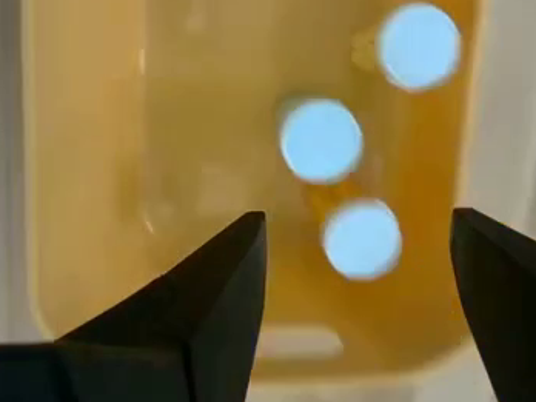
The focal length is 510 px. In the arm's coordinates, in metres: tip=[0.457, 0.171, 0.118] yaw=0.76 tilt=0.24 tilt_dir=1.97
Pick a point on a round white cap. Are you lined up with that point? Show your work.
Round white cap: pixel (319, 130)
Where the gripper would land: (340, 183)
Offset right in the image: about -0.007 m
Offset up in the image: about 0.018 m
Image right, in the arm's axes = (cos(yaw), sin(yaw)) = (cos(0.76), sin(0.76)) = (0.725, 0.689)
Image up, in the arm's axes = (-sin(yaw), cos(yaw)) = (-0.689, 0.725)
Move = offset right * image right + offset up * image up = -0.007 * (0.725, 0.689) + 0.018 * (-0.689, 0.725) = (-0.017, 0.008) m
Target = tip + move = (0.457, 0.171) + (-0.017, 0.008) = (0.440, 0.179) m
Distance to move = sqrt((-0.017)^2 + 0.008^2) = 0.019 m
Lined up (within 0.02 m)? 0.019 < 0.02, so yes
